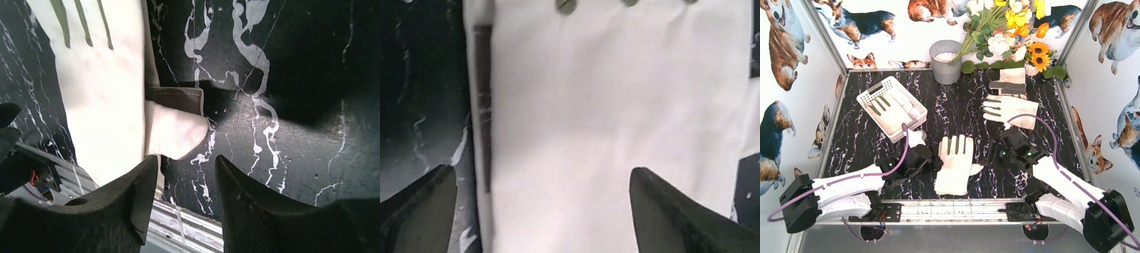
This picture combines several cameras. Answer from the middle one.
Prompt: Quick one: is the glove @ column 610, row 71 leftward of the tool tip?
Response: No.

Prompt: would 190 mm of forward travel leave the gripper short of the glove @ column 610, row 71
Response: No.

